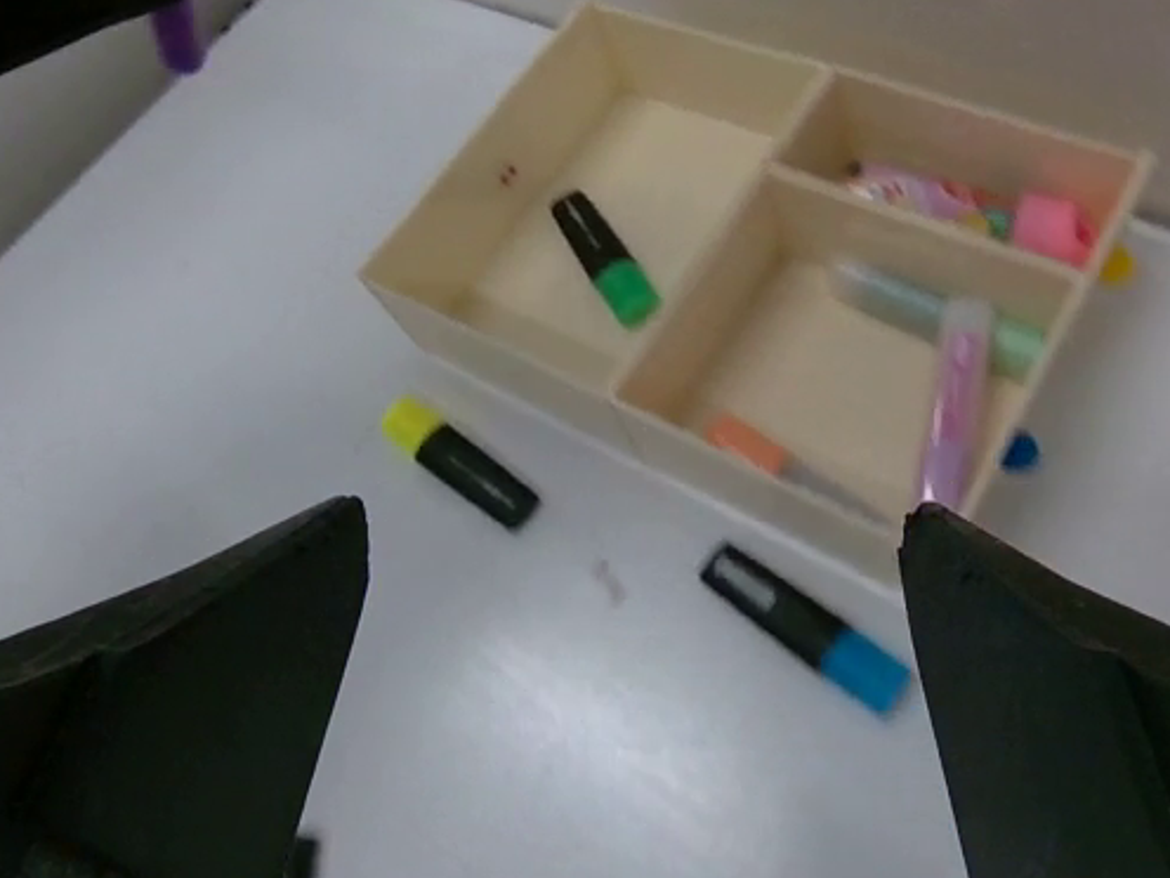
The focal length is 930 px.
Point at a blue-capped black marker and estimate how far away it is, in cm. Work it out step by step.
Position in the image: (848, 657)
Edges: (708, 561), (900, 694)
Size in the image = sqrt((900 - 708)^2 + (694 - 561)^2) = 234 px
Actual size ≈ 10.5 cm
Depth = focal length * actual size / size in the image = 930 * 10.5 / 234 = 41.7 cm
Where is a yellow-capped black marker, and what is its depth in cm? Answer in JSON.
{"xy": [413, 426], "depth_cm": 51.1}
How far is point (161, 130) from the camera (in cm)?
70.5
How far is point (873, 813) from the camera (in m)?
0.390
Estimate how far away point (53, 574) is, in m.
0.535
